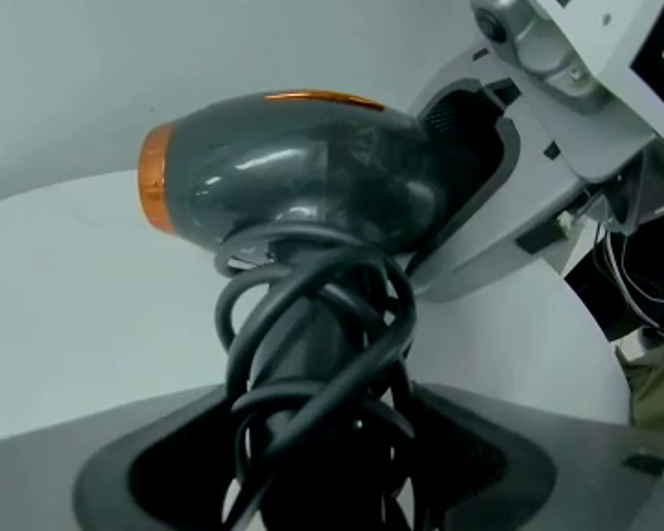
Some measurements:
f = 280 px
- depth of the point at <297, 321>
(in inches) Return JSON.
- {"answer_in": 4.0}
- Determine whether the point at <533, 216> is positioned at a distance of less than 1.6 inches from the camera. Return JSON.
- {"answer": false}
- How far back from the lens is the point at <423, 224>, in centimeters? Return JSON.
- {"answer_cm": 11.0}
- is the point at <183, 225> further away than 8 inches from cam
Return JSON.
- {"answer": false}
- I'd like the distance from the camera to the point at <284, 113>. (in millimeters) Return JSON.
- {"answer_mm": 91}
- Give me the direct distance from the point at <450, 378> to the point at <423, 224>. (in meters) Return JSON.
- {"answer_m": 0.104}
